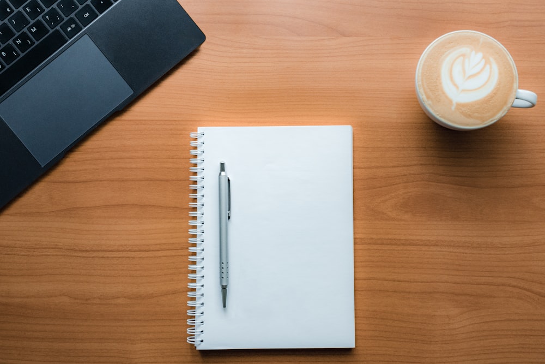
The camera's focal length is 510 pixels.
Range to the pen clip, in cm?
48.9 cm

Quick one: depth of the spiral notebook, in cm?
49.1 cm

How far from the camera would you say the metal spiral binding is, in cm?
49.3 cm

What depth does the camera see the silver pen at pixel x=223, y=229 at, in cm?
48.6 cm

